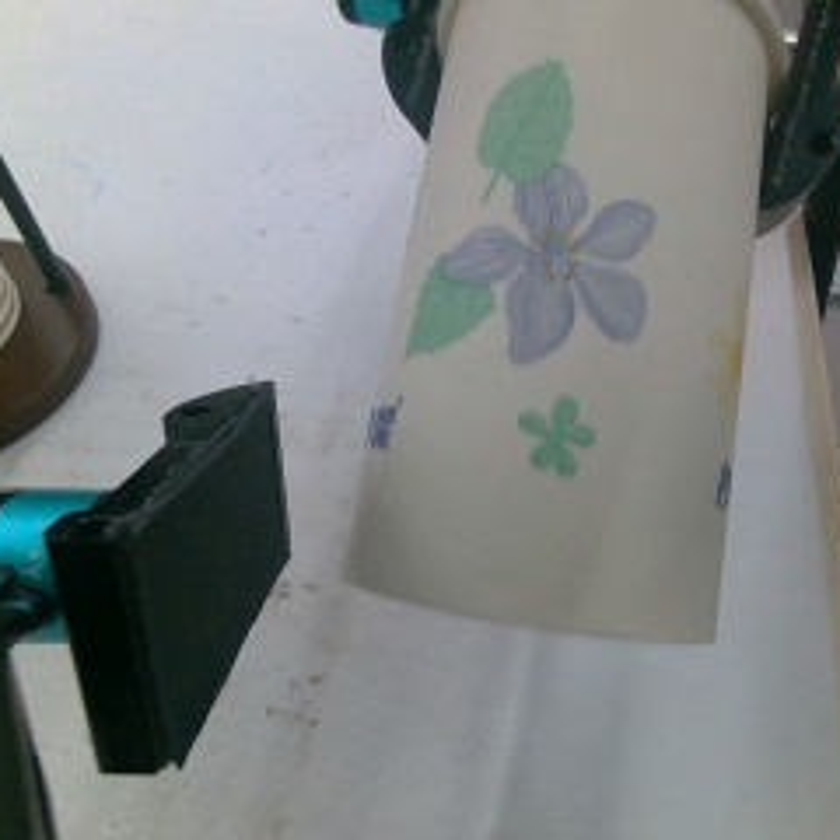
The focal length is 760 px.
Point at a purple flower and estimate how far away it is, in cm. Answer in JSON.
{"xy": [558, 271], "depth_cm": 10.0}
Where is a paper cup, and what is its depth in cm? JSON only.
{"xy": [547, 484], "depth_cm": 9.7}
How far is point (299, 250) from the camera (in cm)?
31.5
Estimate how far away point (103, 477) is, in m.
0.24
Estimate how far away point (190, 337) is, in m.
0.28
